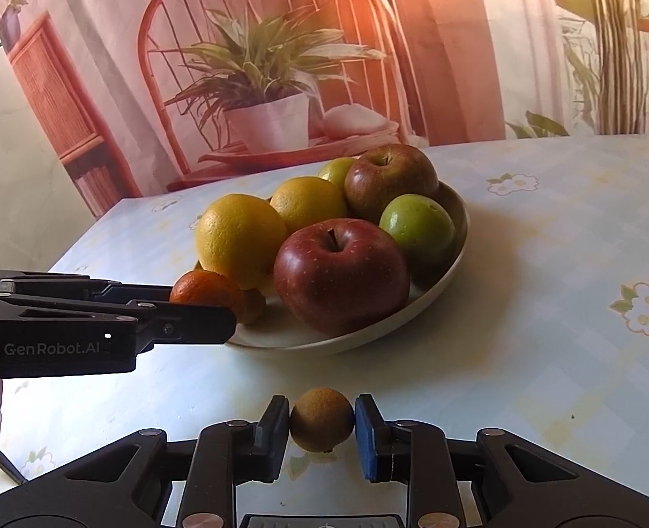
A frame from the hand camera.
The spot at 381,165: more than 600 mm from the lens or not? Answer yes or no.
No.
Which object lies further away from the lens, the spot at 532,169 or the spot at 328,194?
The spot at 532,169.
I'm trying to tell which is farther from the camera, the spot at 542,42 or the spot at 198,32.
The spot at 198,32.
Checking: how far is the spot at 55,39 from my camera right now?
518 mm.
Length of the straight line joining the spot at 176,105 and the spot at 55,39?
297 mm.
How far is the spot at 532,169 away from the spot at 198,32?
476 mm.
